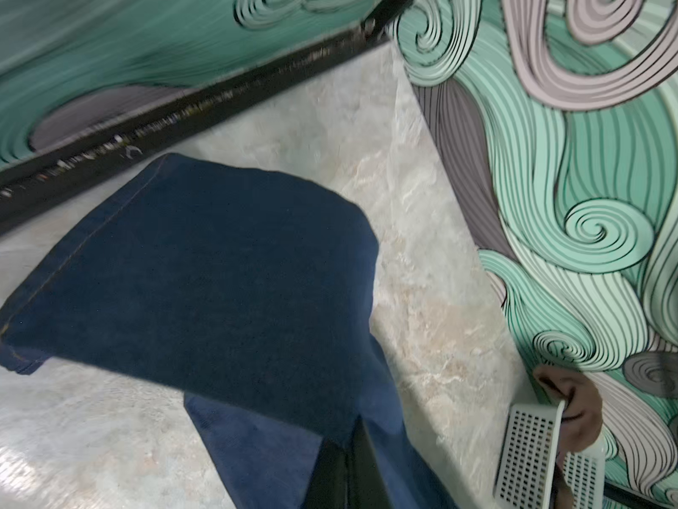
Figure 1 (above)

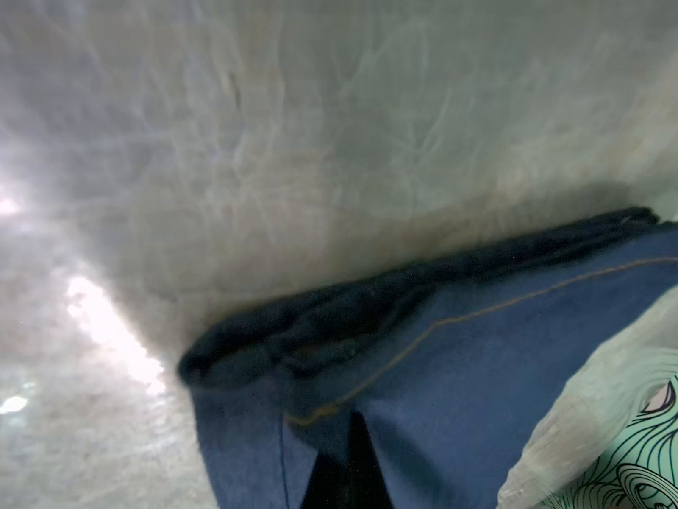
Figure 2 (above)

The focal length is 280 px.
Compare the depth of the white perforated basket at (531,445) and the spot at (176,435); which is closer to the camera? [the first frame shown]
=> the spot at (176,435)
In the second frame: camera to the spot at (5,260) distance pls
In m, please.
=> ~0.049 m
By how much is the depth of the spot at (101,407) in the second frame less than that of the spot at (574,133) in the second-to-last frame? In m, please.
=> 0.336 m
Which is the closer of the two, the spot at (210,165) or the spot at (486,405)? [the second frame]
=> the spot at (210,165)
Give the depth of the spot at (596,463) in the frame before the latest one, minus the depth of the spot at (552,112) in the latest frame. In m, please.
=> 0.614 m
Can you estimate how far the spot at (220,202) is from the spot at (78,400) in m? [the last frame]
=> ~0.057 m
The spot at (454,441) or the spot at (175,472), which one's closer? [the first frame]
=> the spot at (175,472)
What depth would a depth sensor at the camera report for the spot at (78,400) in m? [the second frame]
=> ~0.067 m
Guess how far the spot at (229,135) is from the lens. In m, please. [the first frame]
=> ~0.302 m
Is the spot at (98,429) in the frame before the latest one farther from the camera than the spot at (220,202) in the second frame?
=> yes
